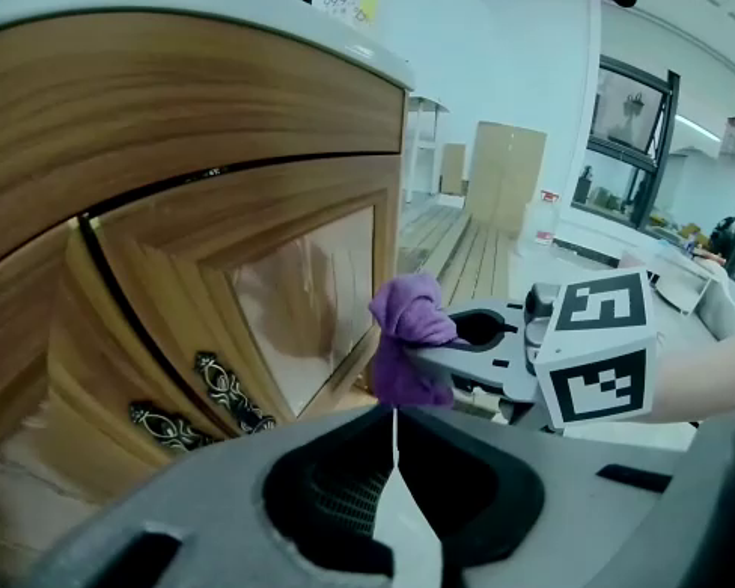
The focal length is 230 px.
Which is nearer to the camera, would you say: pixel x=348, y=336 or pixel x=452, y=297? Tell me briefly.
Depth-wise, of pixel x=348, y=336 and pixel x=452, y=297, the nearer is pixel x=348, y=336.

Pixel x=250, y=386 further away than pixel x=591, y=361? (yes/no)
yes

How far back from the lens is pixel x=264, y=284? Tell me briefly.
Relative to the camera, pixel x=264, y=284 sits at a depth of 0.147m.

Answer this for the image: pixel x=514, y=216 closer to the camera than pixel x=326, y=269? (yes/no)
no

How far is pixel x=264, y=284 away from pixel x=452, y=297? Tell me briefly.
Pixel x=452, y=297 lies at a distance from pixel x=264, y=284 of about 0.931m.

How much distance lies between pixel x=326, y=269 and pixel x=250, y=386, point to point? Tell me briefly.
Between pixel x=326, y=269 and pixel x=250, y=386, the distance is 0.113m.

